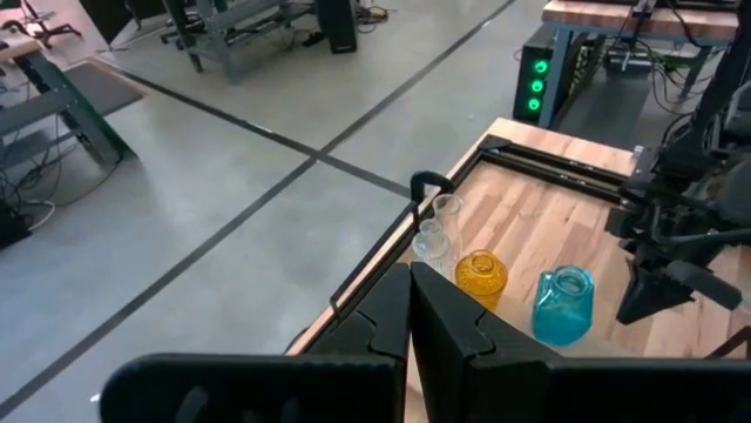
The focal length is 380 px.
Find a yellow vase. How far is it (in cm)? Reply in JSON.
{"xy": [481, 269], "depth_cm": 52.4}
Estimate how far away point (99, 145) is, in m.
2.535
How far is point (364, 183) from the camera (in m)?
2.227
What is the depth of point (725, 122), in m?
0.404
